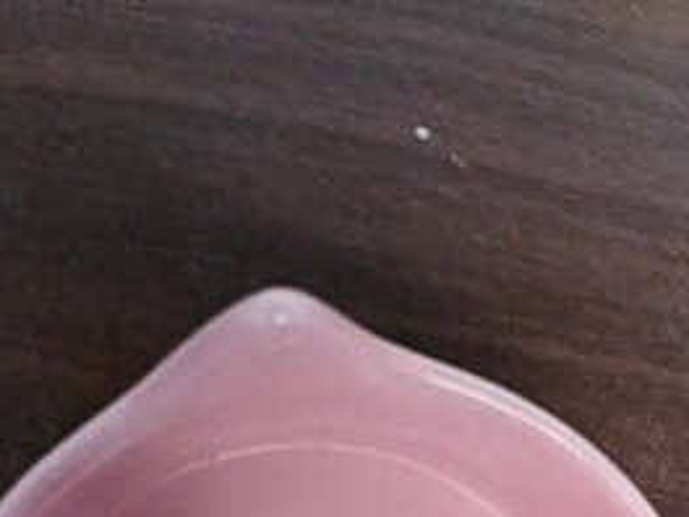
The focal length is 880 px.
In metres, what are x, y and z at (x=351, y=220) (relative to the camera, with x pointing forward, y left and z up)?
(0.174, -0.001, 0.007)

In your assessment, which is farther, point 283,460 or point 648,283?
point 648,283

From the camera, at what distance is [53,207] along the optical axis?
16.3cm

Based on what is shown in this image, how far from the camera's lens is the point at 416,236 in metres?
0.176

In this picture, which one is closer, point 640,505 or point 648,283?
point 640,505

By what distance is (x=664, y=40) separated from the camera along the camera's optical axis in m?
0.205

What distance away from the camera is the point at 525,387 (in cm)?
17.1

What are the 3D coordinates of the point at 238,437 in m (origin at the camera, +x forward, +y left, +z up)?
(0.139, 0.017, -0.029)

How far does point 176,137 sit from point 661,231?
0.348ft

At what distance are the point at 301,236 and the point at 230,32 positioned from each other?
0.156 ft

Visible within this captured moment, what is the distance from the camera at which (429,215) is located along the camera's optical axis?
0.178 meters

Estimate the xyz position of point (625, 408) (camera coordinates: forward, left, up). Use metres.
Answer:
(0.174, -0.058, -0.030)

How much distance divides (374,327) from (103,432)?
0.220 feet

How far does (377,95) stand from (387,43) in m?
0.014

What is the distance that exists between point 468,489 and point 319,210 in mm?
62

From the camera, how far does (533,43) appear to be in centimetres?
19.6

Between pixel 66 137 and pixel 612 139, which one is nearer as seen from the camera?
pixel 66 137

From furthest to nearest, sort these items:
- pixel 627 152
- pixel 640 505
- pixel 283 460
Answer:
1. pixel 627 152
2. pixel 283 460
3. pixel 640 505

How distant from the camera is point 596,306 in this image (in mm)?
179

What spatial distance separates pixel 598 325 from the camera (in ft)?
0.584

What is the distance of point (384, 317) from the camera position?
0.556ft

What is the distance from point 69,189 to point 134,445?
0.064 m

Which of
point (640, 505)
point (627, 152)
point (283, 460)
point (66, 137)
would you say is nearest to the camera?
point (640, 505)
